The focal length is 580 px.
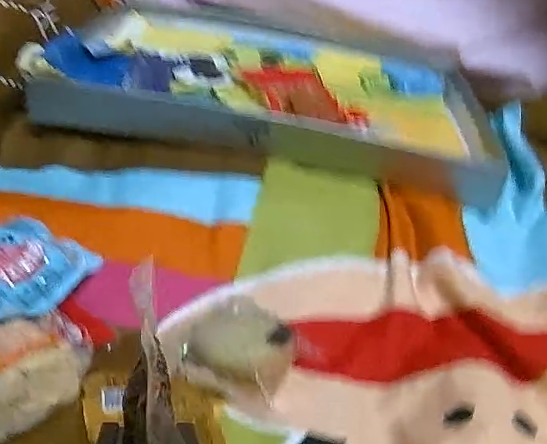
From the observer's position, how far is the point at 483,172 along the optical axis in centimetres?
38.2

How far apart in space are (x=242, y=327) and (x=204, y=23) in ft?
1.35

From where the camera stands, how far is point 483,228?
1.255ft

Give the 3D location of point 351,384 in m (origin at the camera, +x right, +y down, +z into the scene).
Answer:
(0.041, 0.080, 0.282)

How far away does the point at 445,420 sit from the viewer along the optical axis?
0.24 meters

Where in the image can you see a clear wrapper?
(152, 381)

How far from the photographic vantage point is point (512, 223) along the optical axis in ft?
1.30

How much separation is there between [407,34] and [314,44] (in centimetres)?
9.7

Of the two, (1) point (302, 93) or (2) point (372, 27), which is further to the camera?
(2) point (372, 27)

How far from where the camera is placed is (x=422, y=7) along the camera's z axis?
57.4 cm

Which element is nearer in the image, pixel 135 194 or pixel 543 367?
pixel 543 367

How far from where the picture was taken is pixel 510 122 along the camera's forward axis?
47.7 centimetres

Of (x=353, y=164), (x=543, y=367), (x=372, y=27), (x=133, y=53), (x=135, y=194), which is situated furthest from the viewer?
(x=372, y=27)

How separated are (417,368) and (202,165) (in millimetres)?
190

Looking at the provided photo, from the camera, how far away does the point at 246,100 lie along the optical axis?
474 millimetres

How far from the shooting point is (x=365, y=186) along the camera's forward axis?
15.46 inches

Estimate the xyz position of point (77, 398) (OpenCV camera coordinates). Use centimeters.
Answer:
(-8.1, 7.4, 22.6)

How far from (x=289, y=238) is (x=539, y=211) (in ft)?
0.65

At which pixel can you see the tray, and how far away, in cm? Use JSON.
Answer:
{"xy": [218, 123], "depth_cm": 38.4}
